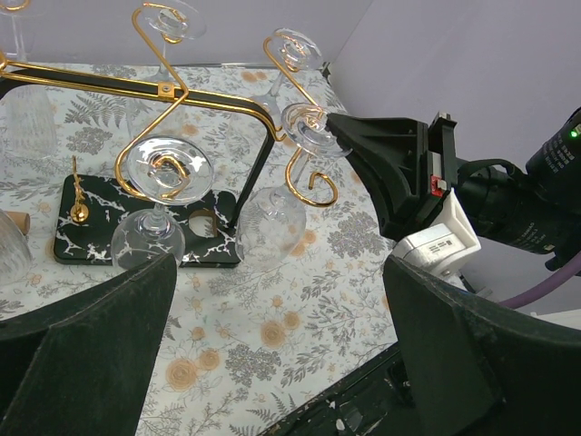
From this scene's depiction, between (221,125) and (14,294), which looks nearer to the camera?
(14,294)

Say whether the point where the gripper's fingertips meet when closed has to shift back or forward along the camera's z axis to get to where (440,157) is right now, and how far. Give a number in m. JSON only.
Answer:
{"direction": "forward", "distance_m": 0.120}

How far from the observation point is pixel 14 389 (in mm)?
61

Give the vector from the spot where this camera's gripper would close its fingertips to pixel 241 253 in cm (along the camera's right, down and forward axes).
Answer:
(-6.4, 3.4, 41.6)

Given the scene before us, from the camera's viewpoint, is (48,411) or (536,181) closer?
(48,411)

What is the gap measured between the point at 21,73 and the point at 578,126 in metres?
0.42

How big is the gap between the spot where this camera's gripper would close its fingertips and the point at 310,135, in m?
0.19

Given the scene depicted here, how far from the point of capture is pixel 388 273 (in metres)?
0.14

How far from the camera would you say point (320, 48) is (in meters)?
0.98

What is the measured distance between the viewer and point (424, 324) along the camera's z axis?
0.355 ft

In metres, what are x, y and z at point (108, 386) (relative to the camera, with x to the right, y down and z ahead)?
(-0.046, 0.044, 0.093)

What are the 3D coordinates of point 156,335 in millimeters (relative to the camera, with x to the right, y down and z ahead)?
(-46, 41, 128)

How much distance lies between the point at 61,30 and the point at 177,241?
0.51m

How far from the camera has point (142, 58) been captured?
733 mm

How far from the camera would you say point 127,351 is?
0.10 m

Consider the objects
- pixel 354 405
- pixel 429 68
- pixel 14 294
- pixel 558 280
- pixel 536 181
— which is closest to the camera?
pixel 558 280

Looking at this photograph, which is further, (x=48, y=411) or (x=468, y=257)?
(x=468, y=257)

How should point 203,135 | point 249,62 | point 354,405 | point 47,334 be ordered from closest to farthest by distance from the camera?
point 47,334 → point 354,405 → point 203,135 → point 249,62

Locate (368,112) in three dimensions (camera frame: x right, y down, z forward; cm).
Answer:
(23.2, -29.9, 97.4)

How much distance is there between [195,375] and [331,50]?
91.1 centimetres

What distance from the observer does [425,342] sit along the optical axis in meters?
0.11

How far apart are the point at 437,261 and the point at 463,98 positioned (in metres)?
0.68

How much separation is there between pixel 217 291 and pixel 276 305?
3.92 inches

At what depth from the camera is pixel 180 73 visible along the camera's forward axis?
762mm

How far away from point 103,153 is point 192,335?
0.33 meters

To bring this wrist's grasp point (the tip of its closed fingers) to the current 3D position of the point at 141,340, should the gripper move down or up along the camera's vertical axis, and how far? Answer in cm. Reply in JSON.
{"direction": "down", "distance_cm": 2.0}

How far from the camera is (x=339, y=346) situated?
58.9 cm
